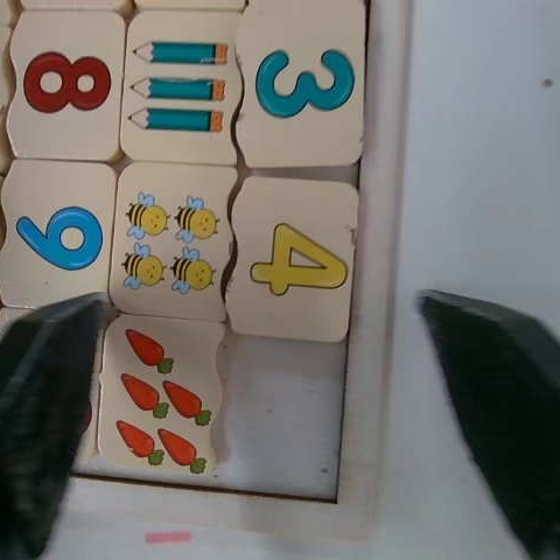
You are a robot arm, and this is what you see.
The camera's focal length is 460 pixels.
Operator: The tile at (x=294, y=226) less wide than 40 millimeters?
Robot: Yes.
